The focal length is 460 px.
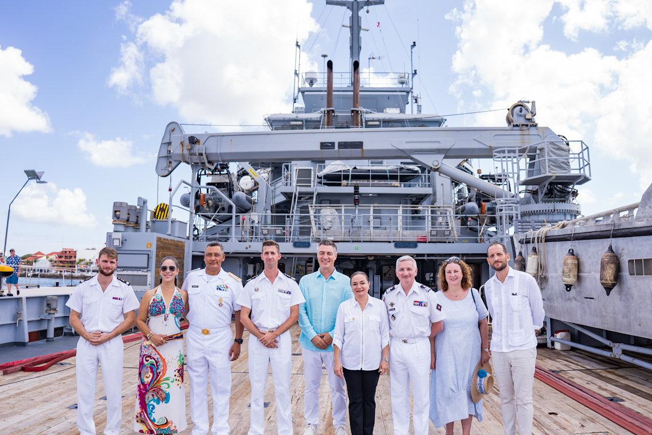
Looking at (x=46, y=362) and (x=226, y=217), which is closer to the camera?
(x=46, y=362)

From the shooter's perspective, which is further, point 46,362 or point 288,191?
point 288,191

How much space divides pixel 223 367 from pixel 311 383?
77cm

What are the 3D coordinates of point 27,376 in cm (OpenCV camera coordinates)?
(-418, 221, 690)

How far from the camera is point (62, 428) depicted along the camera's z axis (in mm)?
4655

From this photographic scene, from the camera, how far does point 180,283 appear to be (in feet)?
49.0

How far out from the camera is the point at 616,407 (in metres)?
4.93

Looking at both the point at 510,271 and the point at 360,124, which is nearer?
the point at 510,271

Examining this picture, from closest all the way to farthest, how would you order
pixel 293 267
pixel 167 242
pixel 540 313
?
pixel 540 313 < pixel 167 242 < pixel 293 267

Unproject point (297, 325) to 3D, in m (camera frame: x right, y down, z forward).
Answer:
(-0.74, 2.85, 12.49)

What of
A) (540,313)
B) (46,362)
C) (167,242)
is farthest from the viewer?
(167,242)

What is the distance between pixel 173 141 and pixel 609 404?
40.2ft

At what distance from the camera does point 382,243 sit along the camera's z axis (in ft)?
45.7

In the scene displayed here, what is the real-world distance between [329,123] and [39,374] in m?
15.7

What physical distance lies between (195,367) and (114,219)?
9.74 meters

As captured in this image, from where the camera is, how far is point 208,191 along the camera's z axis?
2015cm

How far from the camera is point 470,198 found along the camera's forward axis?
20333mm

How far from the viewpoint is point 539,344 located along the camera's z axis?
917 centimetres

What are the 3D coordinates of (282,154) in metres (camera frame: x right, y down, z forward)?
(-1.19, -1.76, 12.86)

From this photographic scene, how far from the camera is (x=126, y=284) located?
4.31 m

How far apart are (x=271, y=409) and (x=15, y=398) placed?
9.96 feet

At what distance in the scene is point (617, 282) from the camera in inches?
253

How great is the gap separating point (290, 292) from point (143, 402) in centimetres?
152
